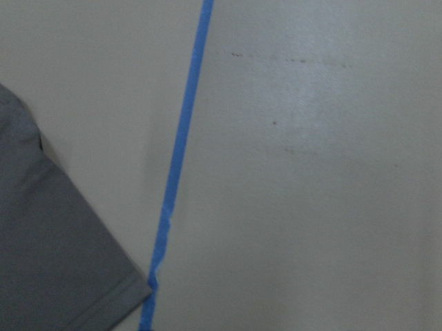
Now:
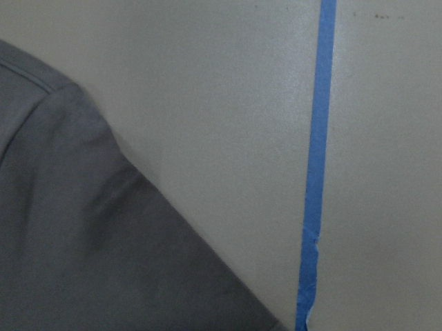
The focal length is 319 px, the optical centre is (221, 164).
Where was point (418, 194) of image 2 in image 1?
[245, 186]
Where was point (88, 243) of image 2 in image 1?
[17, 210]
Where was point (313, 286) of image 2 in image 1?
[163, 246]
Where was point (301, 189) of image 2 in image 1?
[164, 179]
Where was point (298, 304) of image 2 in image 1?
[152, 259]
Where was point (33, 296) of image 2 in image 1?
out of view
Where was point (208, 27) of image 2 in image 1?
[113, 59]
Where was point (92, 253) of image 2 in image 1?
[19, 217]
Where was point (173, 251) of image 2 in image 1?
[72, 218]
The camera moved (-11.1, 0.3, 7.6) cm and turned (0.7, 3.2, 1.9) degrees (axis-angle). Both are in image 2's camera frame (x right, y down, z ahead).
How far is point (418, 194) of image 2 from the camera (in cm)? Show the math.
In image 1: (245, 186)
Lens distortion: small
Corrected for the turn = (245, 186) rotated by (-0.7, -3.2, -1.9) degrees = (228, 189)
Parallax in x = 228 − 418 = -190 px
Pixels from centre = 228 − 221 = 7 px
Depth = (focal length × move right − pixels from centre × move ahead) ÷ parallax = (319 × (-11.1) − 7 × 7.6) ÷ (-190) = (-3540.9 − 53.2) ÷ (-190) = -3594.1 ÷ (-190) = 18.9 cm
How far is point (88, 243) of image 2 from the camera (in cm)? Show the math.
In image 1: (17, 210)
Lens distortion: small
Corrected for the turn = (17, 210) rotated by (-0.7, -3.2, -1.9) degrees = (-8, 223)
Parallax in x = -8 − 88 = -96 px
Pixels from centre = -8 − 221 = -229 px
Depth = (focal length × move right − pixels from centre × move ahead) ÷ parallax = (319 × (-11.1) − (-229) × 7.6) ÷ (-96) = (-3540.9 − (-1740.4)) ÷ (-96) = -1800.5 ÷ (-96) = 18.8 cm
